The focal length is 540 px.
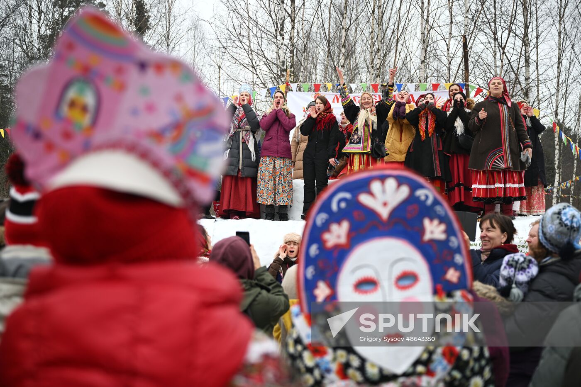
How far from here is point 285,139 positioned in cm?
831

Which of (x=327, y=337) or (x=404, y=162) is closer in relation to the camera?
(x=327, y=337)

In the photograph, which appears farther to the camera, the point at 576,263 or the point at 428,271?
the point at 576,263

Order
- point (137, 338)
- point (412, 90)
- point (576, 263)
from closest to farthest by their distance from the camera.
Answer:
point (137, 338) → point (576, 263) → point (412, 90)

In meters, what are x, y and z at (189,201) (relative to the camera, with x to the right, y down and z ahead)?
(-0.22, 0.02, 1.19)

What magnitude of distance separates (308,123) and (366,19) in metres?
14.7

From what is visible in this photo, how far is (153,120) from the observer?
3.78 ft

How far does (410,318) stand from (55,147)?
1206 millimetres

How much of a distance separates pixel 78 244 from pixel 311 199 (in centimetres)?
721

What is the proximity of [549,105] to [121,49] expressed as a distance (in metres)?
20.9

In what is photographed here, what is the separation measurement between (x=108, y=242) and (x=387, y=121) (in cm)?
776

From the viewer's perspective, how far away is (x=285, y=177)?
8.38 metres

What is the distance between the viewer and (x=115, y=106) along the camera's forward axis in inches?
45.2

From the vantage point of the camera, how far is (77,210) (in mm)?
1085

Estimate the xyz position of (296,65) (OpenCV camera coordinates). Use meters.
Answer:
(0.27, -5.69, 24.11)

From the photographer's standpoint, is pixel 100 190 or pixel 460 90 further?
pixel 460 90

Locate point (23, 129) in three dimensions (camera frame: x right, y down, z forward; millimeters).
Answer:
(-598, -144, 1213)

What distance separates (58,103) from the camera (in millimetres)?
1172

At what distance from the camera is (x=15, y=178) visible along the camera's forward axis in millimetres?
2039

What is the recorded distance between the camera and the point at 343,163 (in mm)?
8172

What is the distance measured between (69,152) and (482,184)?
732 centimetres

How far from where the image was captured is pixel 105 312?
106 centimetres

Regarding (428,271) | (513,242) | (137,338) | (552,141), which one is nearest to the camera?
(137,338)
